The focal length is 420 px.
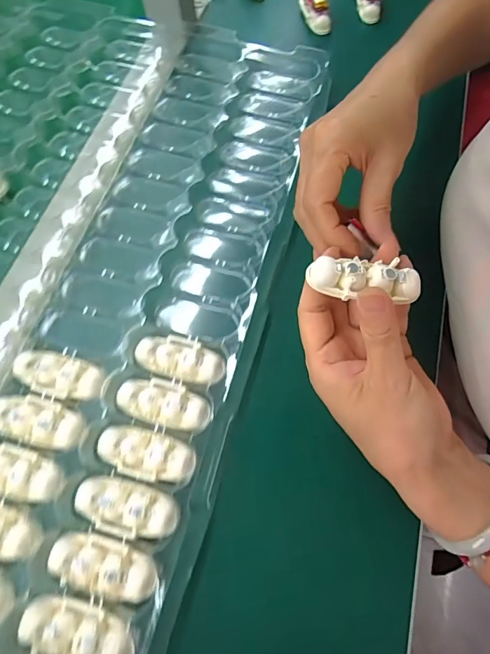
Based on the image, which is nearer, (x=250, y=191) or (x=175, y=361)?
(x=175, y=361)

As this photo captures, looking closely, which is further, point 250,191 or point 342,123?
point 250,191

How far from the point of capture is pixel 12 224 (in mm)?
365

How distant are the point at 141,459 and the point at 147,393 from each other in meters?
0.040

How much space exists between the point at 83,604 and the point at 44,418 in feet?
0.352

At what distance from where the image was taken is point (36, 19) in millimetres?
412

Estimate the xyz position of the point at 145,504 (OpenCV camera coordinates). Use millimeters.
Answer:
(-57, 100, 286)

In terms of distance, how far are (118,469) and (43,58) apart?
1.344 ft

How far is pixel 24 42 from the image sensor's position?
0.414 metres

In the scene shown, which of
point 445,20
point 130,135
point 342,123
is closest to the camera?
point 342,123

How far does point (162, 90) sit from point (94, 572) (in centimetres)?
38.1

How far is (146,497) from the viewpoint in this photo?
11.40 inches

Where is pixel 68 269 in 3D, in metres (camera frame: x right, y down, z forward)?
(-0.135, -0.052, 0.341)

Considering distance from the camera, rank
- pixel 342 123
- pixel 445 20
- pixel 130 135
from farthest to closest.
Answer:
pixel 130 135 > pixel 445 20 > pixel 342 123

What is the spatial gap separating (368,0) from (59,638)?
58.1cm

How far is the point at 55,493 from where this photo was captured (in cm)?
29.9

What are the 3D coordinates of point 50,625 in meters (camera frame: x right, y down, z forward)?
(-0.102, 0.155, 0.277)

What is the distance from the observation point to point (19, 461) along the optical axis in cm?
30.0

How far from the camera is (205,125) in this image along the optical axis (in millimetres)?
367

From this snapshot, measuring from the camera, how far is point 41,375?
0.312 m

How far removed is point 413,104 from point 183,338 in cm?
22.5

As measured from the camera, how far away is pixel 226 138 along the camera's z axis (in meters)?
0.364

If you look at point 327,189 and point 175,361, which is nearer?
point 327,189
